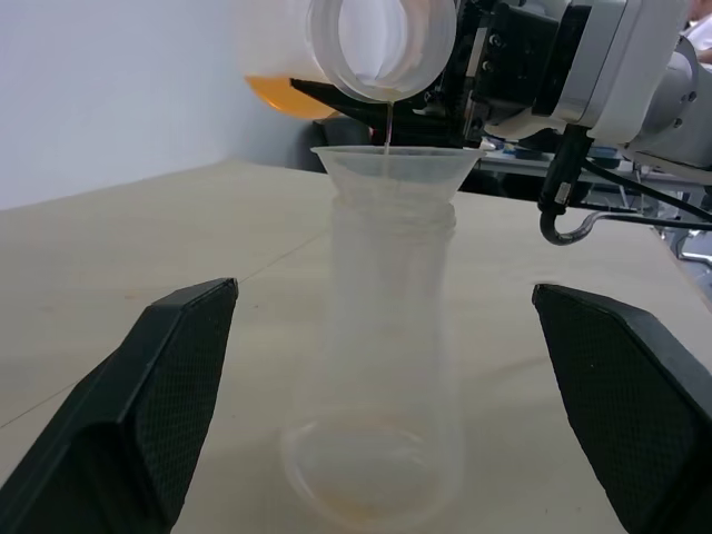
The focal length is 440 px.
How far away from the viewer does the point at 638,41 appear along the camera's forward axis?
0.142 m

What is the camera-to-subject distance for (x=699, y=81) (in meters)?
0.205

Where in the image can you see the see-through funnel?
(395, 167)

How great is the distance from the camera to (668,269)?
20.03 inches

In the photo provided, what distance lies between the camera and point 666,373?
6.2 cm

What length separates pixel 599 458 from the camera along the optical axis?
75mm

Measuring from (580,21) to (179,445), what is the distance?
175mm

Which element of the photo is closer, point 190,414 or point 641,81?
point 190,414

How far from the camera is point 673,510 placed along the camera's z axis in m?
0.061

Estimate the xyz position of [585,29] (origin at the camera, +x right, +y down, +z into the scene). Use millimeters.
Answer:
(79, -83, 149)

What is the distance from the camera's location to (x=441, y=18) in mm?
154

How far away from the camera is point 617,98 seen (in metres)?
0.153

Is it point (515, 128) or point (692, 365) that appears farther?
point (515, 128)

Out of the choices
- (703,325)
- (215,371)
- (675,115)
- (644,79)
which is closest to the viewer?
(215,371)

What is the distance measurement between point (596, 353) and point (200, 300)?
0.234 ft

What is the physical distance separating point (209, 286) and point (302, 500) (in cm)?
15.1

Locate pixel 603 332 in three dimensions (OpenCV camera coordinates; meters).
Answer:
(0.043, 0.011, 0.076)
